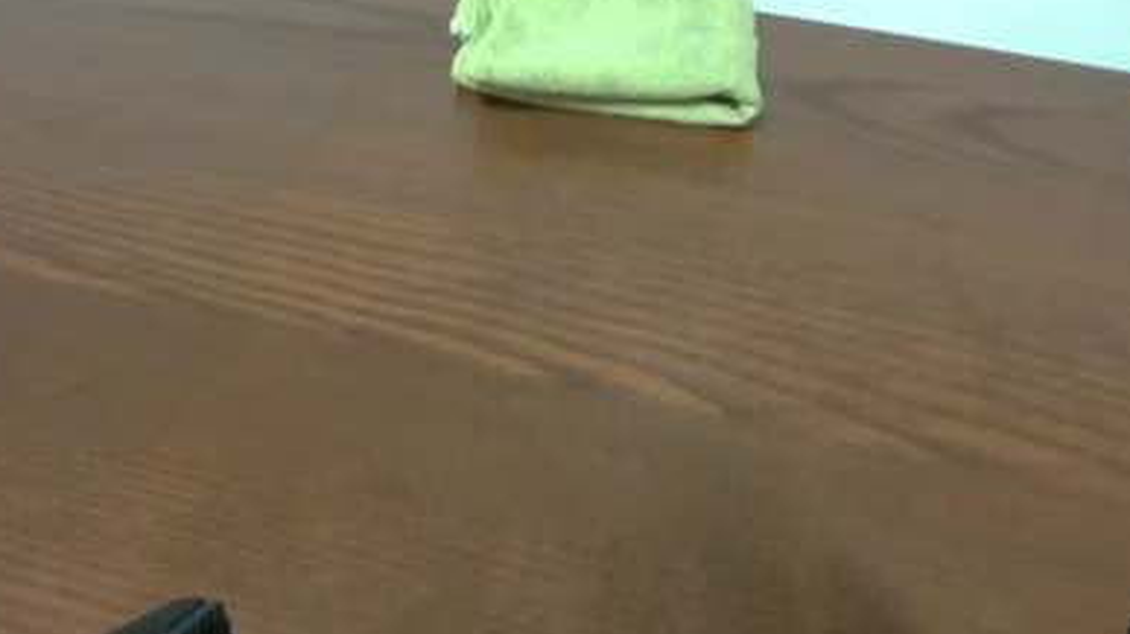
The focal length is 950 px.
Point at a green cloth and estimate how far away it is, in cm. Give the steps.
Position in the image: (605, 36)
Endpoints: (457, 17), (755, 52)
Size in pixels = sqrt((755 - 457)^2 + (52 - 17)^2) = 300 px
Physical size: about 15.4 cm
Depth = focal length * physical size / size in pixels = 950 * 15.4 / 300 = 48.8 cm
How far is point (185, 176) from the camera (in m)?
0.412
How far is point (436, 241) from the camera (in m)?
0.391
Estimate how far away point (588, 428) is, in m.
0.318
